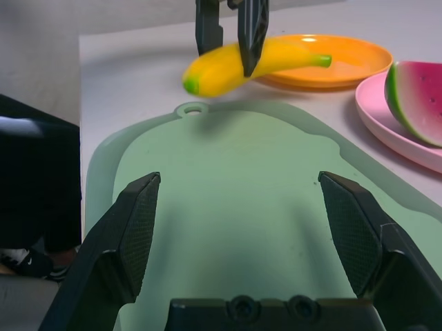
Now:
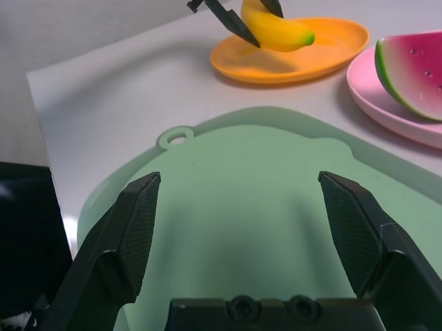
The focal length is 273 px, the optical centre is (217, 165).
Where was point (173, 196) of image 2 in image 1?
[175, 154]
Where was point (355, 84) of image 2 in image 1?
[363, 100]
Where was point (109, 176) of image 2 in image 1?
[126, 128]
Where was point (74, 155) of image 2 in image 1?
[101, 106]
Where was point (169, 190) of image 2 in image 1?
[173, 148]
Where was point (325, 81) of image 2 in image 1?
[339, 92]
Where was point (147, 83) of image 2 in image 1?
[180, 63]
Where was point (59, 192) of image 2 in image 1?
[82, 131]
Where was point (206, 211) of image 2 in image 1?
[199, 170]
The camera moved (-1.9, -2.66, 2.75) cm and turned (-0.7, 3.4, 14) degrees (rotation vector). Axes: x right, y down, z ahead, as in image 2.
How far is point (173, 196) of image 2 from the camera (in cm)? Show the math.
Same point in image 1: (175, 154)
Lens distortion: small
With the camera's turn undone = (175, 154) rotated by (0.7, -3.4, -14) degrees = (157, 163)
Parallax in y = 163 - 196 = -33 px
Pixels from centre = 163 - 165 = -2 px
Depth = (focal length * move down - pixels from centre * move ahead) / parallax = (273 * (-2.66) - (-2) * 2.75) / (-33) = (-726.18 - (-5.5)) / (-33) = -720.68 / (-33) = 21.8 cm
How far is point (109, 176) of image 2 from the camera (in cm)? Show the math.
Same point in image 1: (126, 128)
Lens distortion: small
With the camera's turn undone = (126, 128) rotated by (0.7, -3.4, -14) degrees = (101, 149)
Parallax in y = 149 - 176 = -27 px
Pixels from centre = 149 - 165 = -16 px
Depth = (focal length * move down - pixels from centre * move ahead) / parallax = (273 * (-2.66) - (-16) * 2.75) / (-27) = (-726.18 - (-44)) / (-27) = -682.18 / (-27) = 25.3 cm
